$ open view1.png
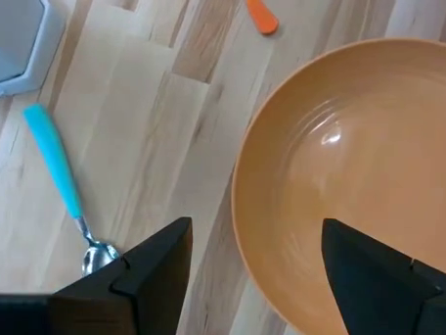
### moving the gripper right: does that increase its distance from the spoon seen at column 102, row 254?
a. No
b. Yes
b

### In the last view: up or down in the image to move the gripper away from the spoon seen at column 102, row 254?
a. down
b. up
b

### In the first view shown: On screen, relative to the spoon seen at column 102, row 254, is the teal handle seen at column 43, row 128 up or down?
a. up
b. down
a

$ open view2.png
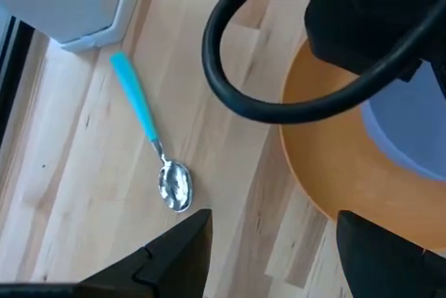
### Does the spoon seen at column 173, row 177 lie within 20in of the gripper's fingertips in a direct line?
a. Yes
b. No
a

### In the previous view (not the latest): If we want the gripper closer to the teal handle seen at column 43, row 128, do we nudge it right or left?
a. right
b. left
b

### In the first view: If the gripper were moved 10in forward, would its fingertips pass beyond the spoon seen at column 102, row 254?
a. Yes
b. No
a

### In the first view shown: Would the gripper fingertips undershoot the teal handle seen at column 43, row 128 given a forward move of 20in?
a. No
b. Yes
a

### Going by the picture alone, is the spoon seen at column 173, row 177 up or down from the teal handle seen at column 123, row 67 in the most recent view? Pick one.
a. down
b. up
a

